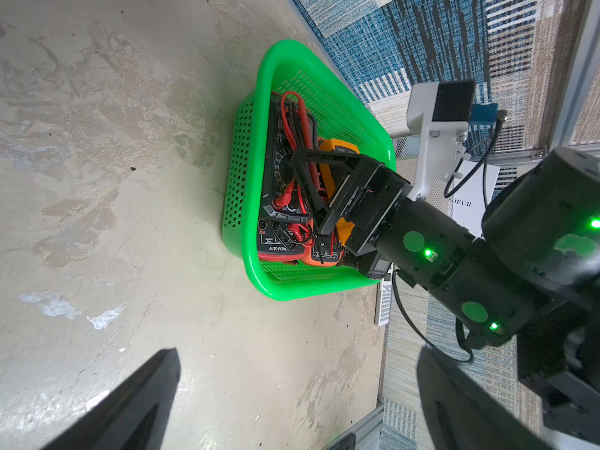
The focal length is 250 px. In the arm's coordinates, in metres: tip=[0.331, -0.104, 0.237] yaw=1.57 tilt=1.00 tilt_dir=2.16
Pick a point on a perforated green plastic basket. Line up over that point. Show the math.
Perforated green plastic basket: pixel (290, 69)
Spot straight below the gripper: (108, 281)
Offset right in the image ≈ 0.146 m
Offset up in the image ≈ 0.214 m
Image right, in the arm's axes = (cos(yaw), sin(yaw)) = (cos(1.57), sin(1.57)) = (0.001, 1.000)
Image up, in the arm's axes = (-sin(yaw), cos(yaw)) = (-1.000, 0.001)
Move = offset right × image right + offset up × image up = 0.146 × (0.001, 1.000) + 0.214 × (-1.000, 0.001) = (-0.214, 0.146) m
New position = tip + move = (0.331, -0.104) + (-0.214, 0.146) = (0.117, 0.042) m
Distance to move = √((-0.214)² + 0.146²) = 0.259 m
Lined up already (within 0.02 m)? 0.259 ≥ 0.02, so no
